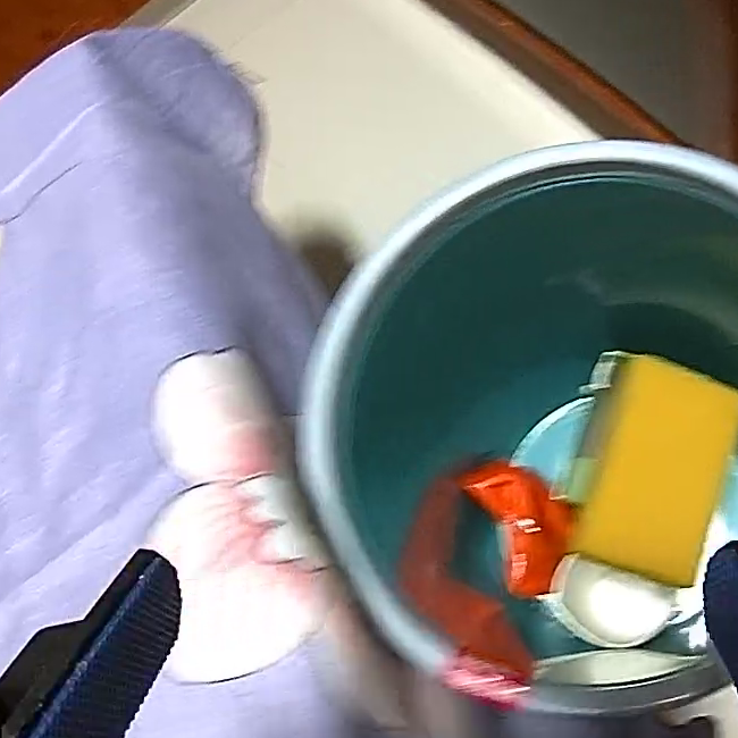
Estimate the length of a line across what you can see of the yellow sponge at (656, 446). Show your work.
Physical span ≈ 11.1 cm
Edge pixels: (616, 566), (683, 367)
Span in pixels = sqrt((683 - 616)^2 + (566 - 367)^2) = 210 px
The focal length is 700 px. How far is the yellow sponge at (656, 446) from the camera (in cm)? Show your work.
Distance from the camera = focal length * physical span / span in pixels = 700 * 11.1 / 210 = 37.0 cm
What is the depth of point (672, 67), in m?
0.553
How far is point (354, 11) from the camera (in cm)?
108.2
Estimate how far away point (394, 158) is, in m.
0.920
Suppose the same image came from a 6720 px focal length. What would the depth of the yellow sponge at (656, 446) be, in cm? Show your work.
Distance from the camera = focal length * physical span / span in pixels = 6720 * 11.1 / 210 = 355.2 cm
